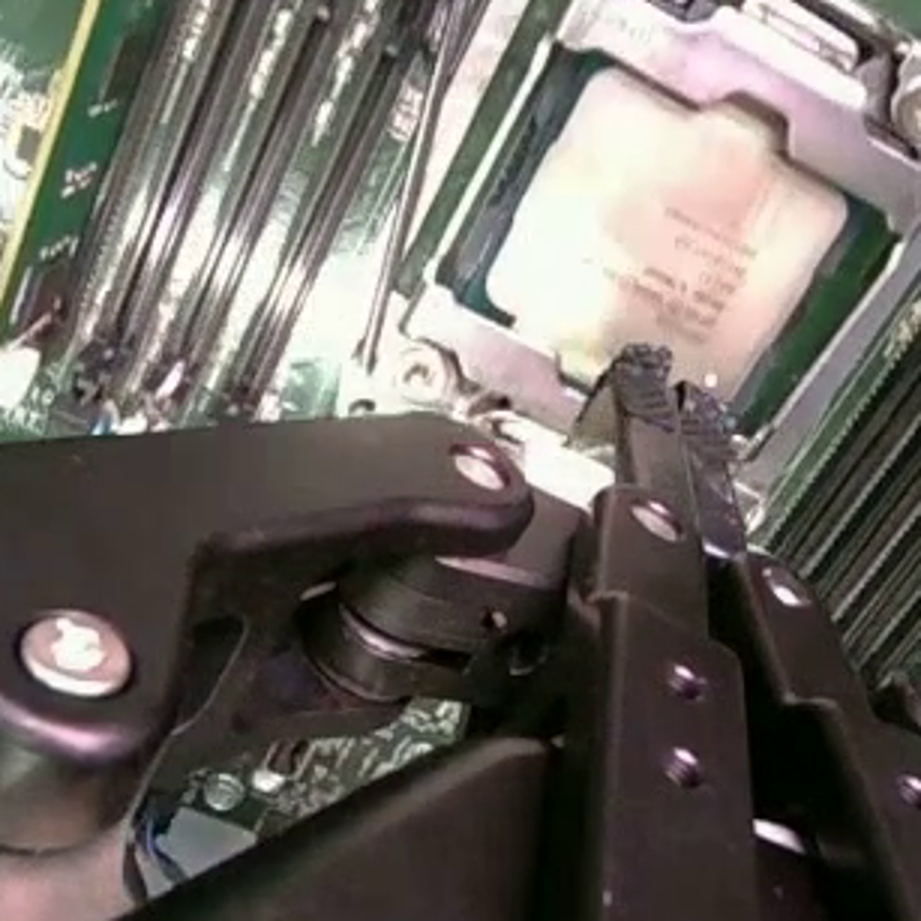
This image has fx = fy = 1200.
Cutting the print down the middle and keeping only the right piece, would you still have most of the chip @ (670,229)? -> Yes
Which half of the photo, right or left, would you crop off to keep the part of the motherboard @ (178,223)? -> Right
